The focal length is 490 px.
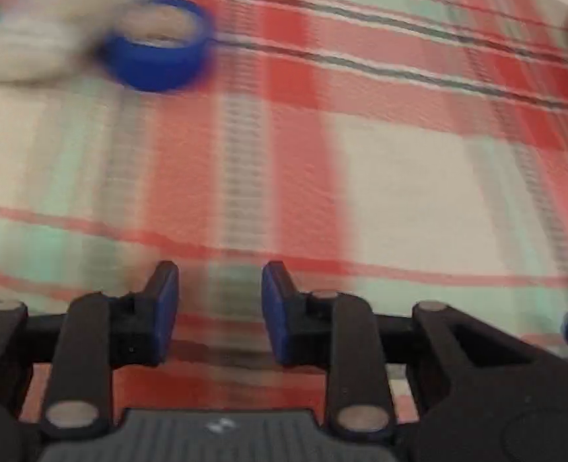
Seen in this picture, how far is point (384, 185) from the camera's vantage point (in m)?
0.21

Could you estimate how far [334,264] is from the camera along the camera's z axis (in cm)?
18.2

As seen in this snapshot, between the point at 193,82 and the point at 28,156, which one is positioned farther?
the point at 193,82

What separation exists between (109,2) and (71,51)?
0.104 ft

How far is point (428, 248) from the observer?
196 millimetres

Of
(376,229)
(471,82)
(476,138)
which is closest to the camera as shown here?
(376,229)

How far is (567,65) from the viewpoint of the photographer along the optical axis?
1.002 feet

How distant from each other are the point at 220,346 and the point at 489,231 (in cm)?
12.8

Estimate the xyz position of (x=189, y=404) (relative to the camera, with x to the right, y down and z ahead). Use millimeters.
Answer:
(-27, 54, 144)

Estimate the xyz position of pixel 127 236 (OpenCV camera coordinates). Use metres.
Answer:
(-0.055, 0.003, 0.169)

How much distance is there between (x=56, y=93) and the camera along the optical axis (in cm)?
19.6

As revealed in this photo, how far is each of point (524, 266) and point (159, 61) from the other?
0.18 metres

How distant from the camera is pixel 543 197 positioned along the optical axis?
0.23 meters

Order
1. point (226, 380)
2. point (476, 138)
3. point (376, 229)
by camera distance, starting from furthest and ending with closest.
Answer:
1. point (476, 138)
2. point (376, 229)
3. point (226, 380)

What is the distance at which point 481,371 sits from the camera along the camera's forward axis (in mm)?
75

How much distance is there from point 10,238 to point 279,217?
0.330 feet

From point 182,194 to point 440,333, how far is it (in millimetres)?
122

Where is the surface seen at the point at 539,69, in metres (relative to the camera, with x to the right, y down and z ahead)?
(0.179, -0.103, 0.294)

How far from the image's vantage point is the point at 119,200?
0.18m

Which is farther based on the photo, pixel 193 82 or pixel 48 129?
pixel 193 82

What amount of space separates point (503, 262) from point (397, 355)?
0.412 feet

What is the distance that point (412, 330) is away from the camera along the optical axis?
9.7cm
